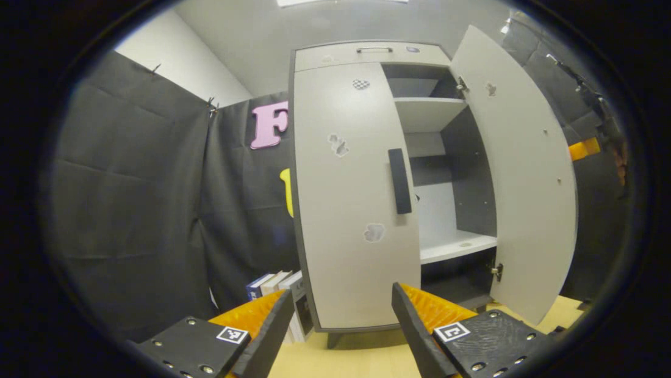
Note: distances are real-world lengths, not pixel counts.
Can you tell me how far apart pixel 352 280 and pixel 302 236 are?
6.44 inches

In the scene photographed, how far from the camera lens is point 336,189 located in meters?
0.433

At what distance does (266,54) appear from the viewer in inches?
67.57

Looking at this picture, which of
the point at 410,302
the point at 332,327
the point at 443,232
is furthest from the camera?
the point at 443,232

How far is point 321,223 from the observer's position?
0.429m

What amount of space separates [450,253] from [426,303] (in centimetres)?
36.5

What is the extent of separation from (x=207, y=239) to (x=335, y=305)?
996 mm

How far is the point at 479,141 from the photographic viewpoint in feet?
1.474

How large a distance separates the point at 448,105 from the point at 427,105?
0.239ft

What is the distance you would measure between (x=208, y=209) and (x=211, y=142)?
0.506m

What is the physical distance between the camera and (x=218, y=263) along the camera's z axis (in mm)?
984

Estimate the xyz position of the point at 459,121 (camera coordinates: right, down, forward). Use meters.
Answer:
(0.417, -0.262, 0.527)

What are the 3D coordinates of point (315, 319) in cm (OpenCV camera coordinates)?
(-5.5, 38.8, 40.7)

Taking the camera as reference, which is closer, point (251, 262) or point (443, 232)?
point (443, 232)

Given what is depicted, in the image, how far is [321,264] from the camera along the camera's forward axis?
1.362 feet

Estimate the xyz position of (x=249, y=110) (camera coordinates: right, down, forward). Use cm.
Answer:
(-60.9, -63.2, 118.1)

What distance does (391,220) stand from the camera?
39.7 cm

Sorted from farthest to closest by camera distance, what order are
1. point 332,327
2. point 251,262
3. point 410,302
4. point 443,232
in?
point 251,262 → point 443,232 → point 332,327 → point 410,302

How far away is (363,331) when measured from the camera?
37.8 centimetres

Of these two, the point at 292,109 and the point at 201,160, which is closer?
the point at 292,109

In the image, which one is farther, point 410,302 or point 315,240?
point 315,240

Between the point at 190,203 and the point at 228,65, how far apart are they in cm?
212.9

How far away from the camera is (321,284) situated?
41.0 cm
